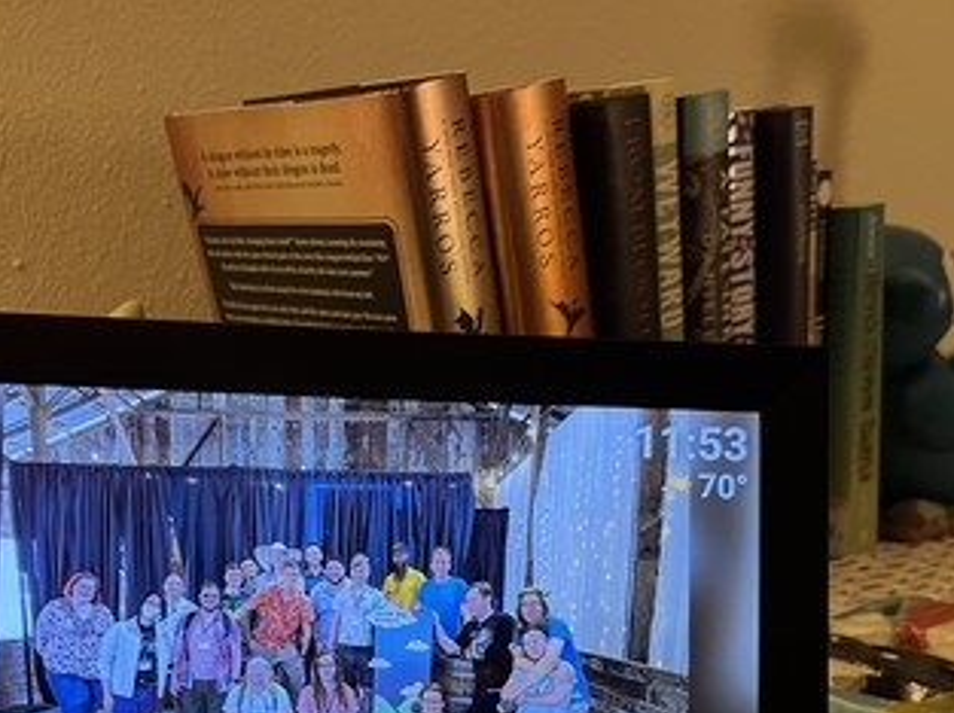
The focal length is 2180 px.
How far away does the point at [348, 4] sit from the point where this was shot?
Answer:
106.9 cm.
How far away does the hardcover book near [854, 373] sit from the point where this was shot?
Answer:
106.6 cm.
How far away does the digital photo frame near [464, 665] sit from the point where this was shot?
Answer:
67.0 cm.
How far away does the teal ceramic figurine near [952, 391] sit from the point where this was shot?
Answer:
113.9 cm.
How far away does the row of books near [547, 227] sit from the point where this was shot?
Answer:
84.5 cm.
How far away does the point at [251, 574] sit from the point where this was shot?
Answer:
66.7 cm.
